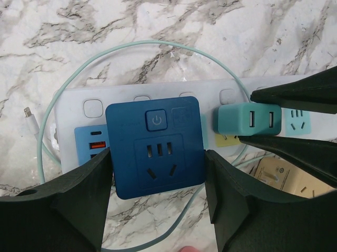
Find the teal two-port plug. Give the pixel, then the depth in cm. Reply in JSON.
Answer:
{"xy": [246, 121], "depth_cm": 15.7}

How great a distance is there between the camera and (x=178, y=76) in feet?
0.728

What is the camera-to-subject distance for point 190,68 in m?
0.225

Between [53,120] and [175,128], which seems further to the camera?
[53,120]

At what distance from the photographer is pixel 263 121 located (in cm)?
16.0

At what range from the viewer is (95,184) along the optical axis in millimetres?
104

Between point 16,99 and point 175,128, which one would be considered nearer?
point 175,128

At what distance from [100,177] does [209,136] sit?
118 millimetres

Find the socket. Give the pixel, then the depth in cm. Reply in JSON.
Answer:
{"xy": [126, 90], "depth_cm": 17.9}

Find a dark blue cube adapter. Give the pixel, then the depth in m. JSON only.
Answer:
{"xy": [156, 146], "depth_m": 0.127}

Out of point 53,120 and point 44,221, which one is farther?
point 53,120

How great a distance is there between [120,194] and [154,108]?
2.19 inches

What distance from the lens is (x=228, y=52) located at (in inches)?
9.27

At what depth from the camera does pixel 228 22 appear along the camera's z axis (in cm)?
23.4

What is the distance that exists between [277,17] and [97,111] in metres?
0.241

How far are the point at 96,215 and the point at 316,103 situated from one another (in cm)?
15.5

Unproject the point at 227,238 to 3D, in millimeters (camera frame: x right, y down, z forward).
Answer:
(26, 50, 94)

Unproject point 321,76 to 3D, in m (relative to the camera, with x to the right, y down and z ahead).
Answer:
(0.092, -0.032, 0.124)

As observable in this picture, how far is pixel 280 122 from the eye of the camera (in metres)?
0.164

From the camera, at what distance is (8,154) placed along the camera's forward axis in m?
0.185
